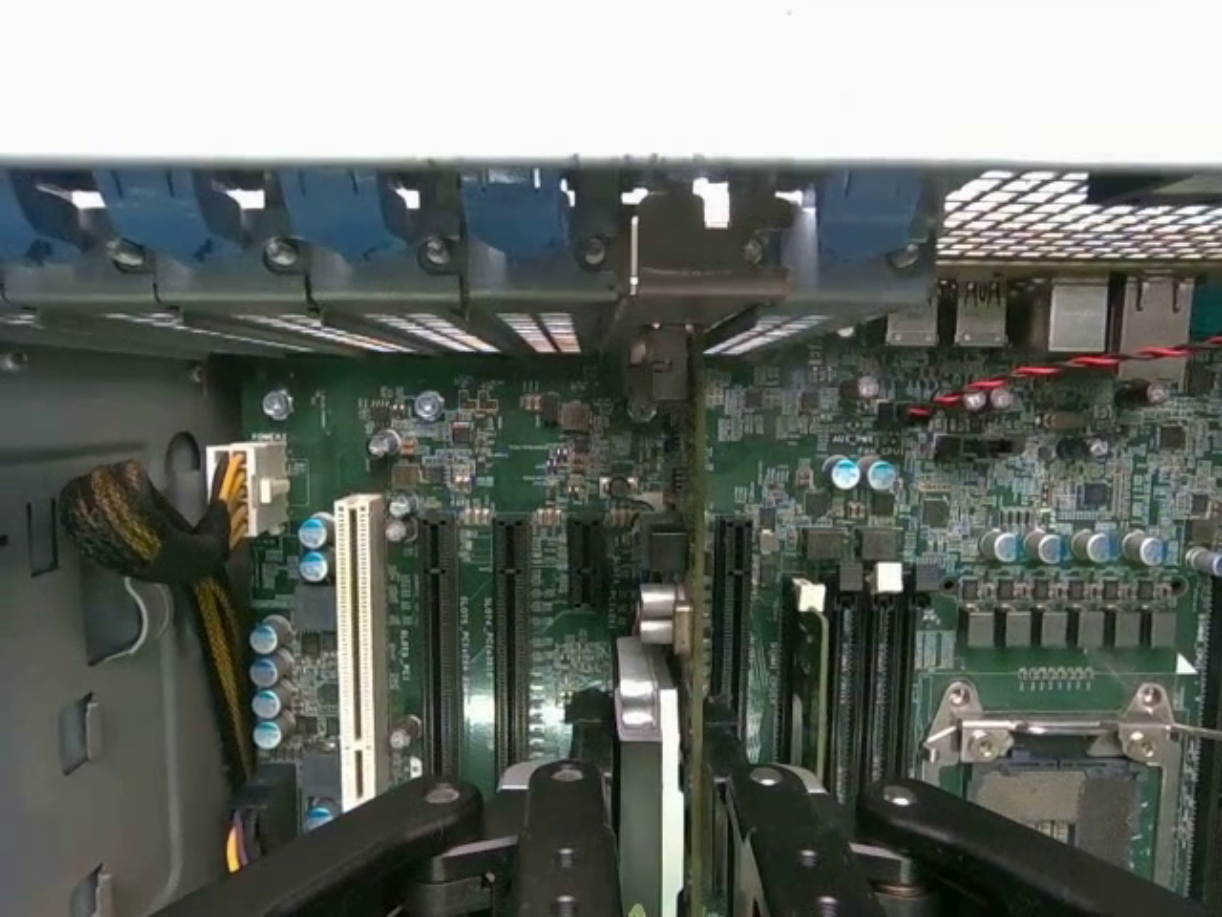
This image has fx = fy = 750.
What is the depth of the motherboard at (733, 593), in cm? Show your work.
Actual size ≈ 27.6 cm
Endpoints: (252, 564), (1207, 623)
Size in pixels = sqrt((1207 - 252)^2 + (623 - 564)^2) = 957 px
Depth = focal length * actual size / size in pixels = 750 * 27.6 / 957 = 21.6 cm
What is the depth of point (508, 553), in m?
0.211
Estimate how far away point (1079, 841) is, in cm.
22.0
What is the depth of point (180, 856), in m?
0.193
